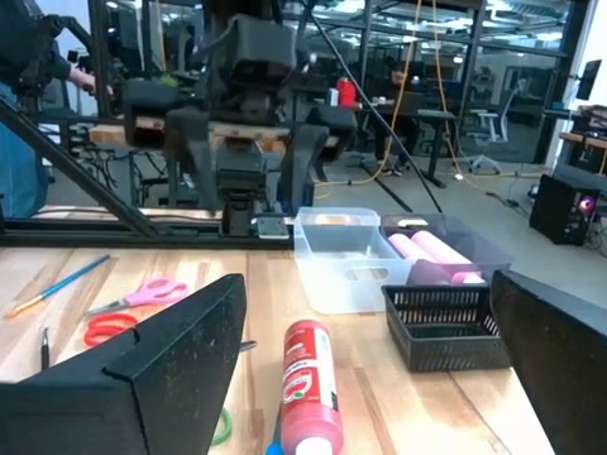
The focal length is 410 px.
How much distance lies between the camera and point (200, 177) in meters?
0.313

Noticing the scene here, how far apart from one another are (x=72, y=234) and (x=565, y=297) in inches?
28.30

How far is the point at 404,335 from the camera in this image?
0.438 meters

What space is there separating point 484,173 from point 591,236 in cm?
204.2

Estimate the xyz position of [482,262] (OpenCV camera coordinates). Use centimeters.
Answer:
(25.7, 5.0, 57.5)

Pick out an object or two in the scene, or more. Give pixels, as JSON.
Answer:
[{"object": "clear plastic tub", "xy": [340, 258]}]

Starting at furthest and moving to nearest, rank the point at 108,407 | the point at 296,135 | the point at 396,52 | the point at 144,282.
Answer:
the point at 396,52 > the point at 144,282 > the point at 296,135 > the point at 108,407

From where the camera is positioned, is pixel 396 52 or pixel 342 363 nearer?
pixel 342 363

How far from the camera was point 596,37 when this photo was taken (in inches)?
164.83

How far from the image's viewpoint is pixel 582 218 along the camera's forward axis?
3.234m

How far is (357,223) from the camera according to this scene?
0.684 m

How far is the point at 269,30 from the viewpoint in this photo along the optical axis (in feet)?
0.960

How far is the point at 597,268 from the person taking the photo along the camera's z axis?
287.8 cm

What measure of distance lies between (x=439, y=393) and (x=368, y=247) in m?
0.325

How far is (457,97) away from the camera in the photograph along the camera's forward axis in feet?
14.896

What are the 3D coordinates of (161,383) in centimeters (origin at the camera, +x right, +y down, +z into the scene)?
(-2.3, 2.5, 6.9)

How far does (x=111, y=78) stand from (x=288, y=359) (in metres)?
1.779

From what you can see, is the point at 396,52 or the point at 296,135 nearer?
the point at 296,135
